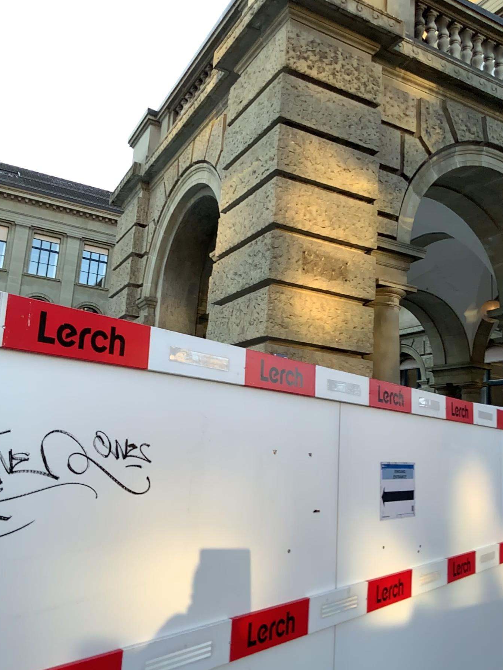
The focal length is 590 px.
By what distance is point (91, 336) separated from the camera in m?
1.82

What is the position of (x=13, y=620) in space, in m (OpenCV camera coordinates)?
(-0.63, 0.76, 1.58)

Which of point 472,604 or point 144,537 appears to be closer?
point 144,537

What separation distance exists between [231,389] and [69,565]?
0.86m

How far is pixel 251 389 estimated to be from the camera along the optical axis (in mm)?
2400

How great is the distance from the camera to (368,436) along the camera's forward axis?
3.14m

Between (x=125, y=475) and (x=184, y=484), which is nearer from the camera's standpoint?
(x=125, y=475)

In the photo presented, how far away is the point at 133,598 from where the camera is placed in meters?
1.89

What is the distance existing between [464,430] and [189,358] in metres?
2.68

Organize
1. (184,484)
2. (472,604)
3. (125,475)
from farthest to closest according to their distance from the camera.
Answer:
1. (472,604)
2. (184,484)
3. (125,475)

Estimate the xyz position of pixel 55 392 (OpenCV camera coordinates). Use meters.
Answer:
(-0.57, 0.17, 1.72)

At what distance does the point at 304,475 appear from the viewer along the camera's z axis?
2.65 metres

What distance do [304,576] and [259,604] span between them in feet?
1.03

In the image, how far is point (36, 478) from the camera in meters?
1.65

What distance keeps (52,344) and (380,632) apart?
94.6 inches

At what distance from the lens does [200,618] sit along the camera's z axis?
2118 millimetres

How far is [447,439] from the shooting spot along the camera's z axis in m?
3.92

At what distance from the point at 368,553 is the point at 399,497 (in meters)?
0.43

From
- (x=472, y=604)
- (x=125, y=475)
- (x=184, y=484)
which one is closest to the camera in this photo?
(x=125, y=475)

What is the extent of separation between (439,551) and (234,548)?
2.00 m

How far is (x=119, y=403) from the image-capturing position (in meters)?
1.89

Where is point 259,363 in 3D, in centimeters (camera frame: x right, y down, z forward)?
(3, 12, 244)
